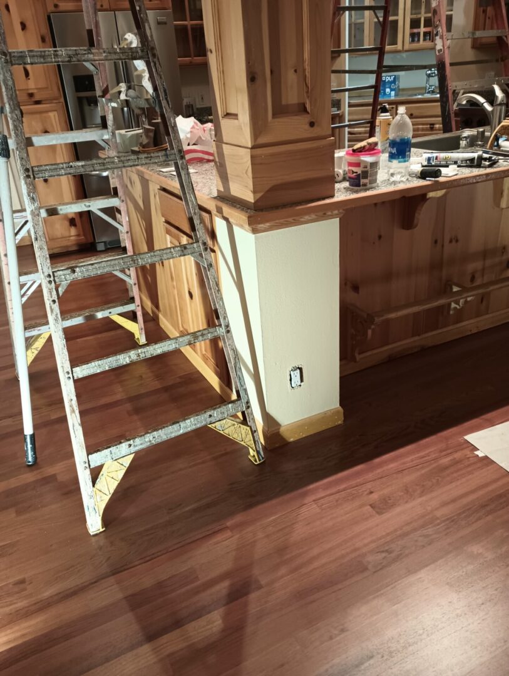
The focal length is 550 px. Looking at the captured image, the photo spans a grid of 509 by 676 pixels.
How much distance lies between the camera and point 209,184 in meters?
2.12

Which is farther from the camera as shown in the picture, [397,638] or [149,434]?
[149,434]

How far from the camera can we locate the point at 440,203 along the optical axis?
2.35 m

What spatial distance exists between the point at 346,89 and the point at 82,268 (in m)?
2.21

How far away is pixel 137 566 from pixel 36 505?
47 cm

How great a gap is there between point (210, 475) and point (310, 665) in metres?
0.76

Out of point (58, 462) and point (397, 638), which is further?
point (58, 462)

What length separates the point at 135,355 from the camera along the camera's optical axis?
66.9 inches

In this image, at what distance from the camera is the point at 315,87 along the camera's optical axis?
5.35 ft

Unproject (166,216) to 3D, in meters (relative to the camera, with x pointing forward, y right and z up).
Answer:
(2.39, -0.38, 0.52)

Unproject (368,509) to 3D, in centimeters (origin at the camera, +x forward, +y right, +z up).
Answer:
(172, 35, -53)

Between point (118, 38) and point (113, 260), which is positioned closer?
point (113, 260)

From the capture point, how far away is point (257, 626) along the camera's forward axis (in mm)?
1391

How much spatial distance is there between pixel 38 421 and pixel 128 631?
115 cm

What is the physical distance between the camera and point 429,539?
160cm

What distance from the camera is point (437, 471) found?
1856 millimetres

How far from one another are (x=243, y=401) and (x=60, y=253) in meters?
3.12

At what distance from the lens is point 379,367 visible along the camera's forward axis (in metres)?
2.50

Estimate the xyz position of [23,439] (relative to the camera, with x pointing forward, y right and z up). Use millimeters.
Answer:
(2195, -914, -403)

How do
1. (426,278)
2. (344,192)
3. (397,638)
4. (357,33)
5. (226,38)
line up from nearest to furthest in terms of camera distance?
(397,638)
(226,38)
(344,192)
(426,278)
(357,33)

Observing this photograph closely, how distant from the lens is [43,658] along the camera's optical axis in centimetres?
136

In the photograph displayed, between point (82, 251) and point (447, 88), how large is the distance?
2935mm

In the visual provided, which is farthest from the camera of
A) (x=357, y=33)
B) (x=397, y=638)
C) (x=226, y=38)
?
(x=357, y=33)
